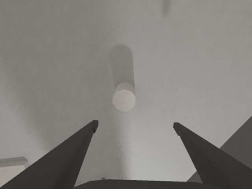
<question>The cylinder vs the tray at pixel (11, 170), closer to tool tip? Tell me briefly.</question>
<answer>Looks like the cylinder.</answer>
